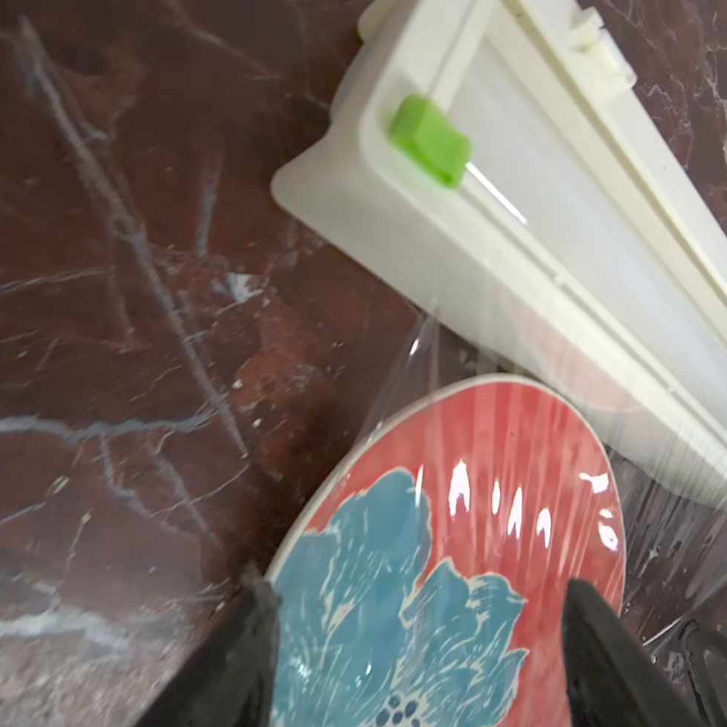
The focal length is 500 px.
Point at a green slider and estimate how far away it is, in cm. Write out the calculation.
Pixel: (439, 149)
Endpoints: (398, 110), (465, 168)
Span in pixels = sqrt((465 - 398)^2 + (168 - 110)^2) = 89 px
Real span ≈ 2.2 cm
Distance = focal length * real span / span in pixels = 500 * 2.2 / 89 = 12.4 cm
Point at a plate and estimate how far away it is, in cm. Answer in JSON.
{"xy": [439, 542], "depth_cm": 22.3}
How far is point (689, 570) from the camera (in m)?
0.385
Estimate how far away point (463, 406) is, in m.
0.220
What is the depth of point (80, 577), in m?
0.155
